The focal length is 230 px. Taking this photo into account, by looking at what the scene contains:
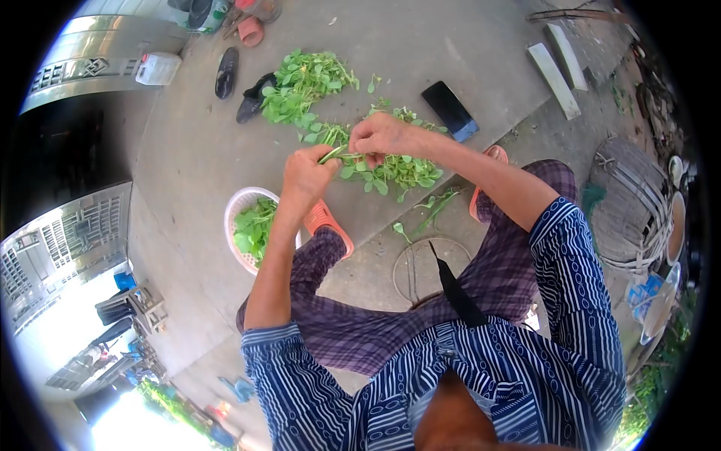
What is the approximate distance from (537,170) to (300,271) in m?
0.460

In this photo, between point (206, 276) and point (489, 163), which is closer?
point (489, 163)

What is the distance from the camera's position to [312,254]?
55.2cm

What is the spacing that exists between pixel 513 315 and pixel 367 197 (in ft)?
1.551

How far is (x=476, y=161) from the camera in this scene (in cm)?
23.3

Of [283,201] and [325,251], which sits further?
[325,251]

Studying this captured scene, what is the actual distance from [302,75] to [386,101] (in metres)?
0.236

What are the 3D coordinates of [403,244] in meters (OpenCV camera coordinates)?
(0.162, 0.037, 0.711)

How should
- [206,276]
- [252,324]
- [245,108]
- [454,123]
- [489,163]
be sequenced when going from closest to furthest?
1. [489,163]
2. [252,324]
3. [454,123]
4. [245,108]
5. [206,276]

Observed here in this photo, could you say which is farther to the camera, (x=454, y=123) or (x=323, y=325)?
(x=454, y=123)

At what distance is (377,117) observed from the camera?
0.275m

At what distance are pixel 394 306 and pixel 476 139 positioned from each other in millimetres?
614

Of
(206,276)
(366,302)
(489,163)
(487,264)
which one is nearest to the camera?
(489,163)

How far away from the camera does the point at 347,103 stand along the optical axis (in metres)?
0.566

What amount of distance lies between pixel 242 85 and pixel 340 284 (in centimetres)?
82.0

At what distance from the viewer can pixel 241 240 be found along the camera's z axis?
651mm

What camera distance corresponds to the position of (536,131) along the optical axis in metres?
0.479

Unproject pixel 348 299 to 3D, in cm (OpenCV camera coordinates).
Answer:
(-1.2, 25.2, 84.1)

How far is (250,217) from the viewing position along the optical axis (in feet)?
2.114

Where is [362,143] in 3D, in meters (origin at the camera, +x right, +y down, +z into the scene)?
(0.015, -0.116, 0.286)

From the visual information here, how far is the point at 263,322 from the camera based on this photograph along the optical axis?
10.54 inches

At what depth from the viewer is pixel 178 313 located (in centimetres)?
119.8

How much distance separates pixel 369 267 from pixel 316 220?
25.0 cm
